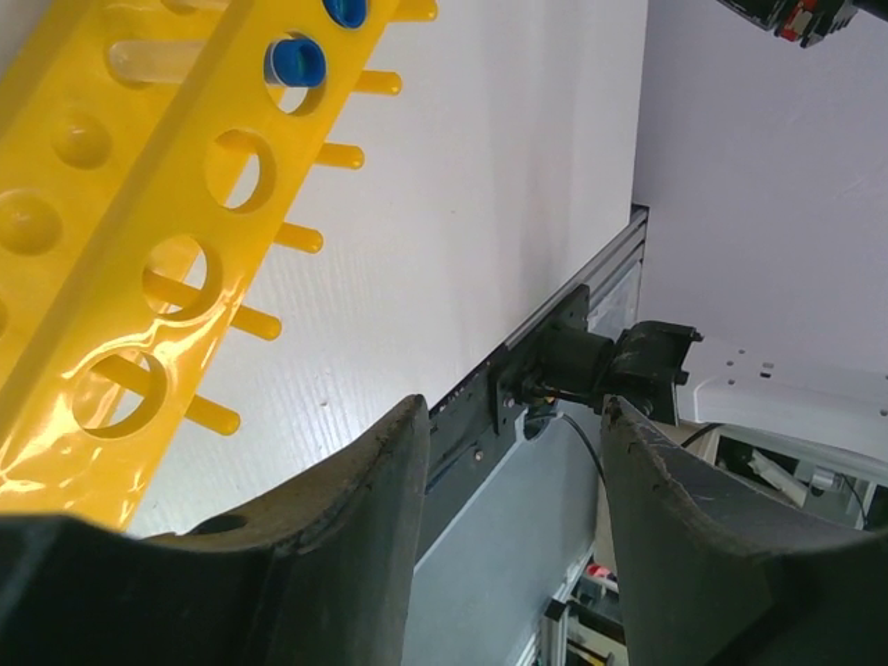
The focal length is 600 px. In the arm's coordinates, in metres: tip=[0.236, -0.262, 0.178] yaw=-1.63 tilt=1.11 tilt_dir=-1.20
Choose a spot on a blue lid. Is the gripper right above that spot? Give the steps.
Blue lid: at (294, 58)
Where the gripper would land: (254, 325)
Gap right in the image ≈ 0.021 m
Gap up in the image ≈ 0.076 m
Image right, in the arm's axes = (cos(yaw), sin(yaw)) = (cos(-1.63), sin(-1.63)) = (-0.059, -0.998)
Image up, in the arm's axes = (-sin(yaw), cos(yaw)) = (0.998, -0.059)
Move = gap right × image right + gap up × image up = 0.021 × (-0.059, -0.998) + 0.076 × (0.998, -0.059) = (0.075, -0.025) m
Goal = tip + move = (0.236, -0.262) + (0.075, -0.025) = (0.311, -0.287) m
Length of the move = √(0.075² + (-0.025)²) = 0.079 m
Lined up (within 0.02 m)? 0.079 ≥ 0.02, so no
